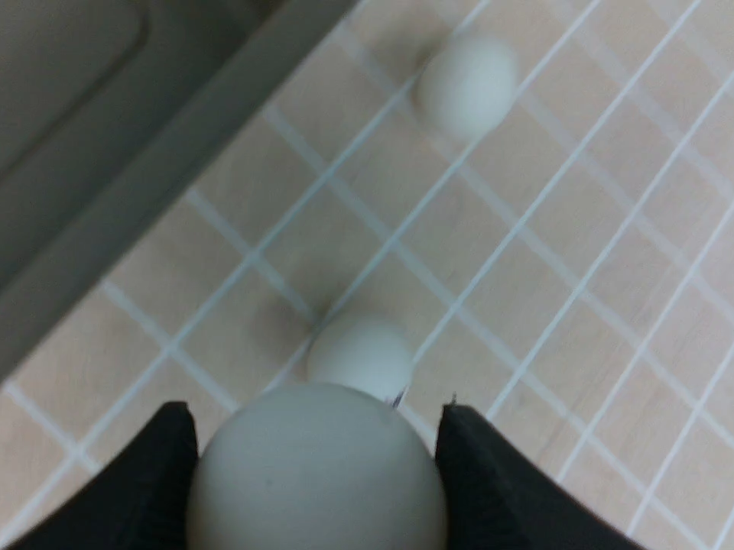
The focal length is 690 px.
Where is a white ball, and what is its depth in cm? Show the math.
Pixel: (315, 473)
Edge pixels: (197, 467), (436, 467)
Apparent size = 436 - 197 = 239 px
Actual size ≈ 3.5 cm
Distance from the camera = focal length · actual size / apparent size = 690 · 3.5 / 239 = 10.1 cm
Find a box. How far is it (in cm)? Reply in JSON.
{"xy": [115, 230], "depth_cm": 17.9}
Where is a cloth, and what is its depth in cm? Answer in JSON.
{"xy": [574, 267], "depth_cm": 31.7}
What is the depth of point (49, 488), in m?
0.247
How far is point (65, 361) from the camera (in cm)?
25.6
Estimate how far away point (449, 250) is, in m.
0.303
